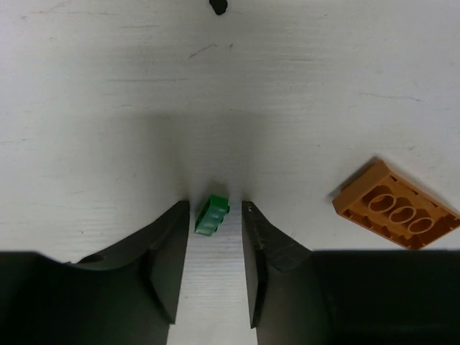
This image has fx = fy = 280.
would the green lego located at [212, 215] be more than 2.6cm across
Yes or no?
No
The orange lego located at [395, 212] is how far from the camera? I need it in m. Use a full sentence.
From the lens, the orange lego located at [395, 212] is about 0.15m away.
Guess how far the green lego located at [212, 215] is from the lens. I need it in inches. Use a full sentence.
From where the picture was taken, the green lego located at [212, 215] is about 6in away.
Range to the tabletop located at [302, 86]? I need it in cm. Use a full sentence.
Along the camera's viewing axis, the tabletop located at [302, 86] is 11cm out.
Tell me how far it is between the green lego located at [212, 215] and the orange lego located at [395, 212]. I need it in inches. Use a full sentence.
The 3D distance between the green lego located at [212, 215] and the orange lego located at [395, 212] comes to 4in.
